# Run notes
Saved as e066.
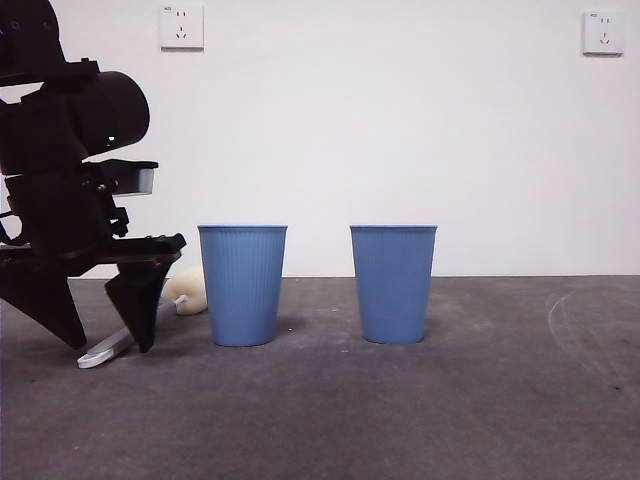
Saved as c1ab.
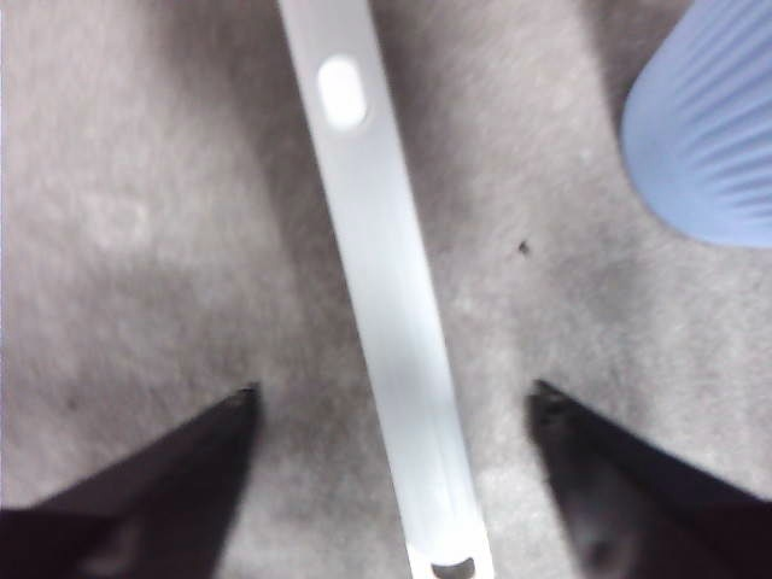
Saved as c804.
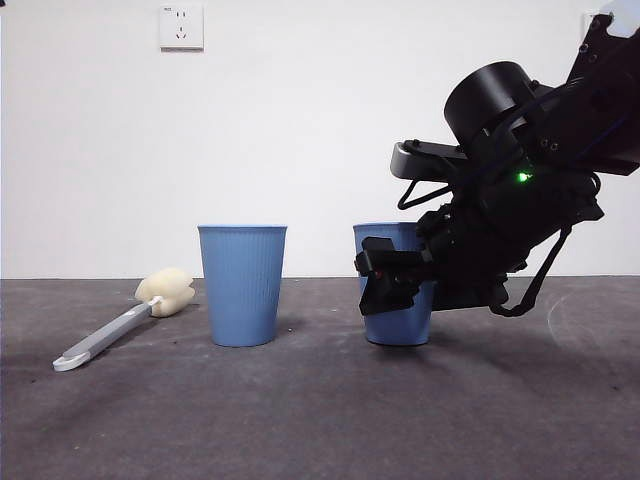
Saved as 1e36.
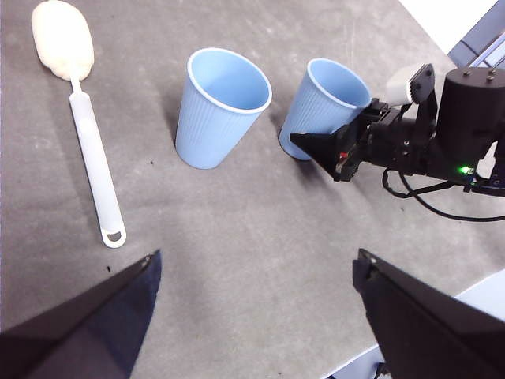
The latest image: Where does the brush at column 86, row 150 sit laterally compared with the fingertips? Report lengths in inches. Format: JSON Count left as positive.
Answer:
{"left_in": 6.3}
